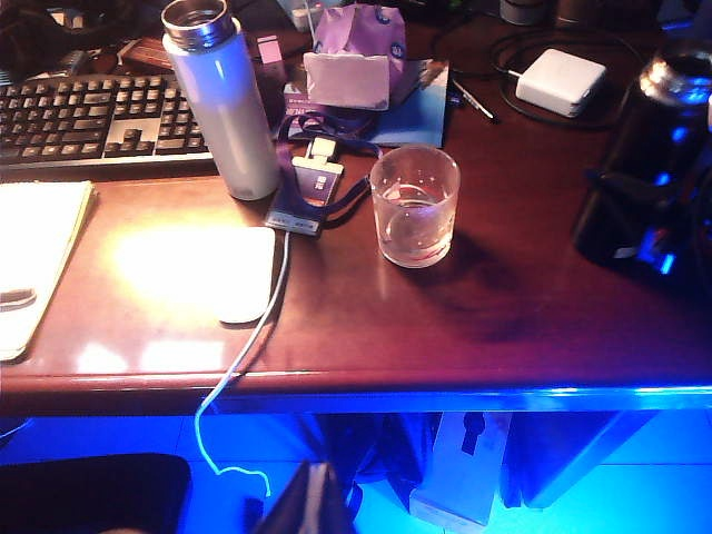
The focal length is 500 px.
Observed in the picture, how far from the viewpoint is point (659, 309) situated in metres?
0.45

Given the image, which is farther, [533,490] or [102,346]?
[533,490]

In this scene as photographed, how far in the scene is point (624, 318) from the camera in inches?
17.75

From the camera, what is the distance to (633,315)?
1.482ft

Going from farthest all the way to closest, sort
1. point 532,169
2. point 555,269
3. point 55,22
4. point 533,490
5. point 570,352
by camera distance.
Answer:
point 533,490 → point 55,22 → point 532,169 → point 555,269 → point 570,352

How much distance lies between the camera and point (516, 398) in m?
0.43

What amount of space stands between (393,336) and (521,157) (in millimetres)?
267

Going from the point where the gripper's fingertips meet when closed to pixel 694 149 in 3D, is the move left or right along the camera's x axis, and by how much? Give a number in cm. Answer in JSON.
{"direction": "right", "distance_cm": 24.3}

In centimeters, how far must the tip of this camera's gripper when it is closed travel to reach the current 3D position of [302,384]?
35.6

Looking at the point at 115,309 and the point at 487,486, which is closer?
the point at 115,309

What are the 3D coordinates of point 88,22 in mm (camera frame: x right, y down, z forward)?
(-404, -358, 738)

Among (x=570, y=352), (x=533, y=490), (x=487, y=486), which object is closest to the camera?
(x=570, y=352)

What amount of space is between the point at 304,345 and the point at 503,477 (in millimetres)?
910

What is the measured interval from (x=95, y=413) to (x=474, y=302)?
0.37m

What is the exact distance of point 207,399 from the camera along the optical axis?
44.3 centimetres

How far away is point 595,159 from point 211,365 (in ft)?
1.50

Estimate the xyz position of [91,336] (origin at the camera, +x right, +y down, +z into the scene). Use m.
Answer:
(-0.259, 0.064, 0.480)

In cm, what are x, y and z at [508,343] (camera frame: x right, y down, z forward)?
(12.6, 6.6, 44.4)

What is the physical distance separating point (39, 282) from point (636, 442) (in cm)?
129.0

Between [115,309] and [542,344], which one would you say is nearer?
[542,344]

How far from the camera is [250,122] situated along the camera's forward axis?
490mm

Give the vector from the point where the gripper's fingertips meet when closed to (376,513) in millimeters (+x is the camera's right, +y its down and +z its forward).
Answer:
(35, 524, 1068)

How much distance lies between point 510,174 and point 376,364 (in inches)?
10.53

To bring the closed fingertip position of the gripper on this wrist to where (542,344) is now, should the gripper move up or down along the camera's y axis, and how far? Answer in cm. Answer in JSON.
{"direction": "down", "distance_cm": 2.8}

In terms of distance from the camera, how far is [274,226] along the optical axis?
53.5 cm

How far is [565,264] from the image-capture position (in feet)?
1.60

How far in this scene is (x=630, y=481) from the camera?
1.19 m
